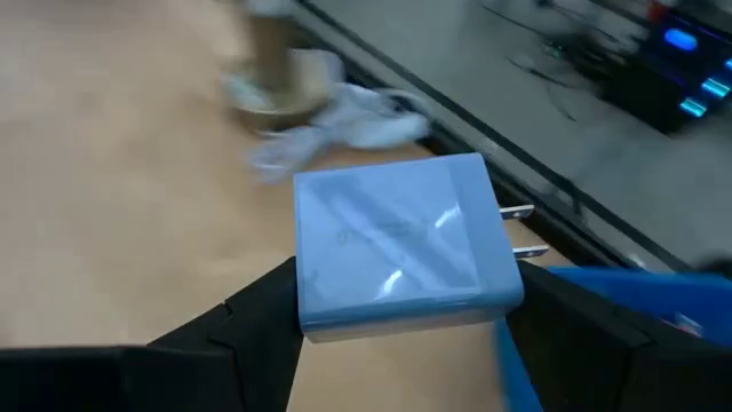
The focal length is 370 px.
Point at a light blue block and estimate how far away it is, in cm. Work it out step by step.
Pixel: (395, 246)
Edge pixels: (296, 259), (506, 234)
Span in the image = √((506 − 296)² + (259 − 234)²) = 211 px
Actual span ≈ 5.0 cm
Distance from the camera = focal length × actual span / span in the image = 370 × 5.0 / 211 = 8.8 cm
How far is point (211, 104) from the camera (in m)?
0.319
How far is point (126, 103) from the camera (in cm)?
30.4
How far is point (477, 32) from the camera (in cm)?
207.7
